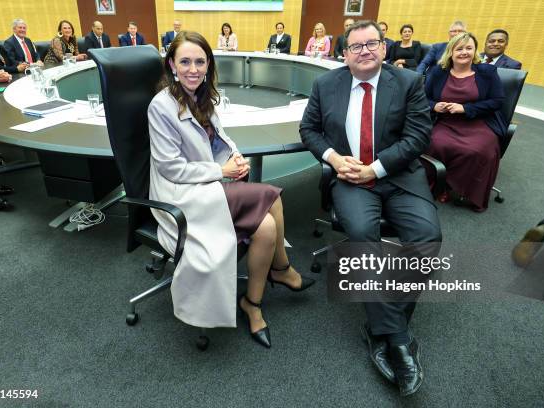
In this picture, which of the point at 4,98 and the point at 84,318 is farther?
the point at 4,98

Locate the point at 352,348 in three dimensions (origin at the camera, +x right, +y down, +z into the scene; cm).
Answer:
(35, 63, 159)

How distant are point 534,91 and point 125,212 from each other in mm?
6471

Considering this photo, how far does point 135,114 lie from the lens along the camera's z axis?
1447 mm

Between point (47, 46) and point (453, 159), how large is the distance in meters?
5.32

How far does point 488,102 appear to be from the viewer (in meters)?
2.64

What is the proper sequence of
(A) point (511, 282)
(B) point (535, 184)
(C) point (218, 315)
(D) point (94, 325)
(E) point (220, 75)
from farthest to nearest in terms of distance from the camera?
(E) point (220, 75), (B) point (535, 184), (A) point (511, 282), (D) point (94, 325), (C) point (218, 315)

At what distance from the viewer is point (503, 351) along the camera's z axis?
1.59 metres

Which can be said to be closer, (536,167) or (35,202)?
(35,202)

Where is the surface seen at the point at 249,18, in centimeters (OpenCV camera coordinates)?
(-58, -475, 927)

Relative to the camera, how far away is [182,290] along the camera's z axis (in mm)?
1362

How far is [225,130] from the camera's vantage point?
2066mm

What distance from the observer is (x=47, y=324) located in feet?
5.40

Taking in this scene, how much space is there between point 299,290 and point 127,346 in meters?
0.81

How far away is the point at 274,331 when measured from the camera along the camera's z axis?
1.67m

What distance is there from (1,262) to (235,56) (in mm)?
5875

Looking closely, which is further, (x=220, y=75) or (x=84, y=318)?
(x=220, y=75)

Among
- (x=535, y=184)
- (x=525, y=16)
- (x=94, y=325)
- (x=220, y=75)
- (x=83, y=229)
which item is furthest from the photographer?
(x=220, y=75)

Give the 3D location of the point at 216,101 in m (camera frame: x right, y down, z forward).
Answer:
(-0.27, -0.49, 1.73)

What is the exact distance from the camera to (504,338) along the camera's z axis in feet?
5.44

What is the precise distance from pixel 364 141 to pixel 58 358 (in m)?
1.66

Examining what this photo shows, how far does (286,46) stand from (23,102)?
5.95 meters

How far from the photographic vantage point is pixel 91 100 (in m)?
2.27
